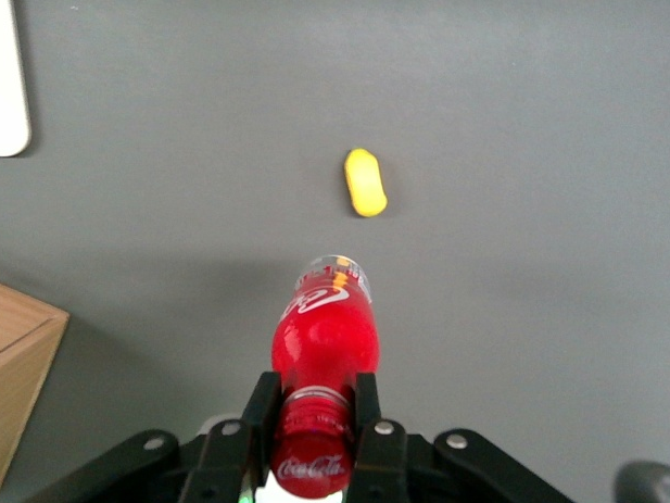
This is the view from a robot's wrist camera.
Question: what is distance of the bottle to the camera
Answer: 0.18 meters

Question: What is the distance between the camera and the surface at (157, 85)?
Answer: 0.51 meters

Question: Find the distance between the surface at (572, 89) and the surface at (413, 141).
Answer: 0.22 meters

